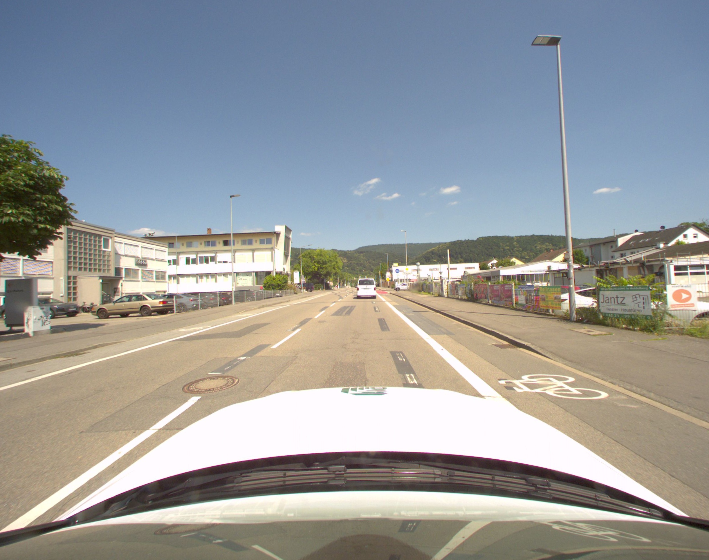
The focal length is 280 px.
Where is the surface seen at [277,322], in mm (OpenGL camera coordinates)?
(-3222, -1748, -11867)

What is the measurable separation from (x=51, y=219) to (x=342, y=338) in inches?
412

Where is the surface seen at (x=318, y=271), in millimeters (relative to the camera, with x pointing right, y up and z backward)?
(-9402, 2317, -74059)

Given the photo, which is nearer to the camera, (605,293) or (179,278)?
(605,293)

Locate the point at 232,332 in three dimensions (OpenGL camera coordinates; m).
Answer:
(-4.18, -1.77, -9.77)

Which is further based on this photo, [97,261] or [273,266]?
[273,266]

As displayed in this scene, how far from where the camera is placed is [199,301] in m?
19.6

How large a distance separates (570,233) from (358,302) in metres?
15.0

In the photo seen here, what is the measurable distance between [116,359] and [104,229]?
112ft

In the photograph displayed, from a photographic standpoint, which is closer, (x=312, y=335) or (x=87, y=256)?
(x=312, y=335)

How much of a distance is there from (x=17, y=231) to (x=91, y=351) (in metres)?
4.79

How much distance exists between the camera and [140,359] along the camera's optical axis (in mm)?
6313

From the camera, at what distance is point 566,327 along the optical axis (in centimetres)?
781

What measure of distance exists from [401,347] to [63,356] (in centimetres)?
901

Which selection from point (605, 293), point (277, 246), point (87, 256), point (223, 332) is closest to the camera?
point (605, 293)

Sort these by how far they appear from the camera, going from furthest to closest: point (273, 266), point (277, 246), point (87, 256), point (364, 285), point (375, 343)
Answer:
point (277, 246), point (273, 266), point (87, 256), point (364, 285), point (375, 343)

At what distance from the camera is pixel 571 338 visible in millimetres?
6681

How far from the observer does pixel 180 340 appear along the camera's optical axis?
8814 mm

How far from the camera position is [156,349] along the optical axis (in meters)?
7.64

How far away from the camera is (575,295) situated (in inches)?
345

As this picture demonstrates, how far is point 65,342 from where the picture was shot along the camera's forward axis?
9051 millimetres

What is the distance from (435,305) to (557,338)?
989 cm

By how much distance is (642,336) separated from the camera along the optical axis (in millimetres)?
6331
